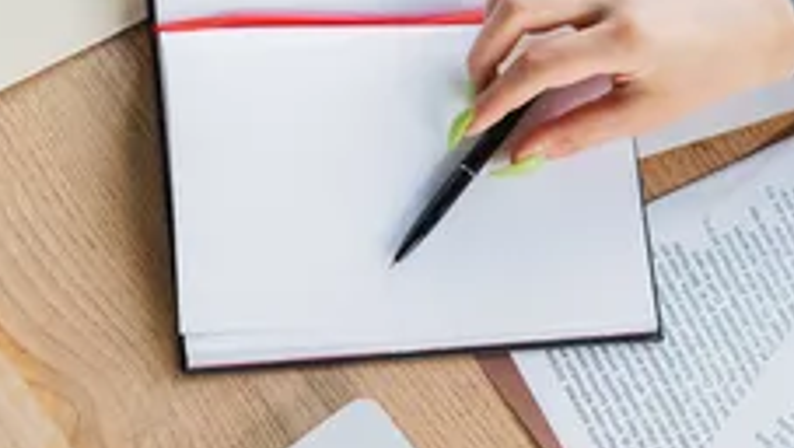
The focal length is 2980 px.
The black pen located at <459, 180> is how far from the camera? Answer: roughly 134.6 centimeters
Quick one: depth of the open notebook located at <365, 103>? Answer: roughly 135.2 centimeters
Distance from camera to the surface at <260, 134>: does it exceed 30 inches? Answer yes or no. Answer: yes
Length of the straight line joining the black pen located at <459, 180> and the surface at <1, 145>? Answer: roughly 20.4 centimeters
